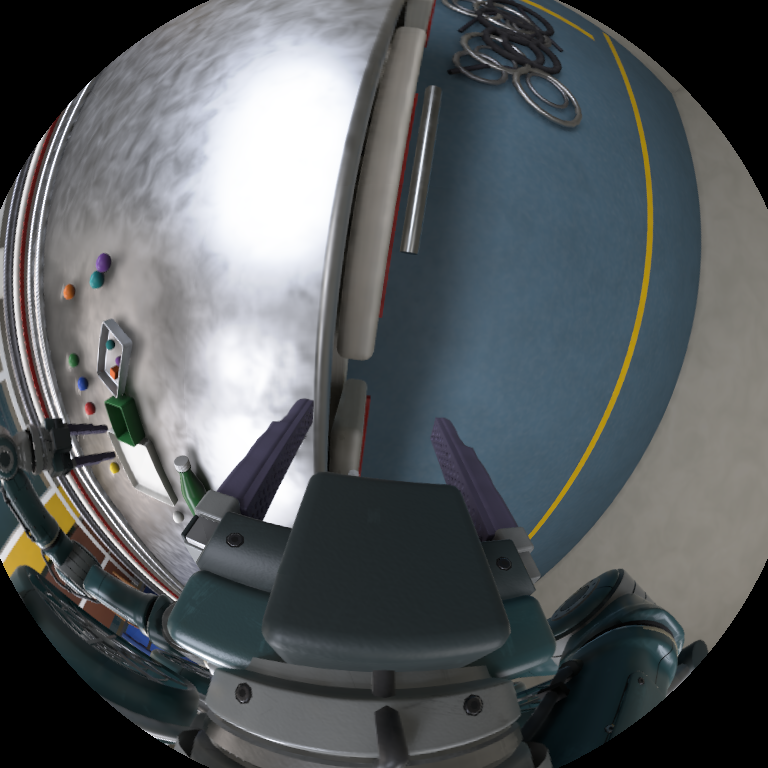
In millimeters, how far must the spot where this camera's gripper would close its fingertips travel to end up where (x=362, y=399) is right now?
500

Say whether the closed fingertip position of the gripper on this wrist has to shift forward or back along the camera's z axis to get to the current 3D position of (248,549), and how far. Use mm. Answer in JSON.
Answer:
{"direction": "back", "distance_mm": 123}

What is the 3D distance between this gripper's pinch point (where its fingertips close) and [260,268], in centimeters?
25.4

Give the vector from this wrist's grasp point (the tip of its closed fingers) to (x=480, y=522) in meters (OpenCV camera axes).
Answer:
(0.042, 0.027, -0.087)

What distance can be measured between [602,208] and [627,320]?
2.607 feet

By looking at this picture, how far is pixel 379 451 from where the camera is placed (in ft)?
4.918

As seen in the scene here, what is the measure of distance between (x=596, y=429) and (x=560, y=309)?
112.0 cm

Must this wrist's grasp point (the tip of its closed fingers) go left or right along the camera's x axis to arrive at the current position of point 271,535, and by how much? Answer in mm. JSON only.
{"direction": "left", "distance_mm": 20}

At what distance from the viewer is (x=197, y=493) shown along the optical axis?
1.278 ft

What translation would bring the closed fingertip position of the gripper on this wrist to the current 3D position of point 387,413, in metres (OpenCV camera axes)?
(0.026, 0.139, 1.228)

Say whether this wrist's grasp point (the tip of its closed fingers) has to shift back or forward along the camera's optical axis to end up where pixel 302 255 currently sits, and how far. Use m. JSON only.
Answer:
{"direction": "forward", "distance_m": 0.107}

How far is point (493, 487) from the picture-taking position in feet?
0.321

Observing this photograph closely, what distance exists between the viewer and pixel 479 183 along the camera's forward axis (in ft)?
2.996

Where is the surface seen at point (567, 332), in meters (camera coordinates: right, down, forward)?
(1.093, -0.307, 1.220)

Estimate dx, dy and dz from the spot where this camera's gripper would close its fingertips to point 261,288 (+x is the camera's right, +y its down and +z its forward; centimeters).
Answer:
(-15.2, -14.8, 12.1)

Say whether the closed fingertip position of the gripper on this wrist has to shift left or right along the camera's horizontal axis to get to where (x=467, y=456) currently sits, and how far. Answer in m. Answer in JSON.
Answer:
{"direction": "right", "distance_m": 0.049}

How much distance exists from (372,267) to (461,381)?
105.0cm

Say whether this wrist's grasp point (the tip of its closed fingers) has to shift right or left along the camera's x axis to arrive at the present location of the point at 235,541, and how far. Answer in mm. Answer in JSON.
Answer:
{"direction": "left", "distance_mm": 28}

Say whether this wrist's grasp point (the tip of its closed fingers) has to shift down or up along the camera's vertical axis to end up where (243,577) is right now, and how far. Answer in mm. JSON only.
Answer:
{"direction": "down", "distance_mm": 17}

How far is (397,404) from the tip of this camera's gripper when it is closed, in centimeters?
121.3
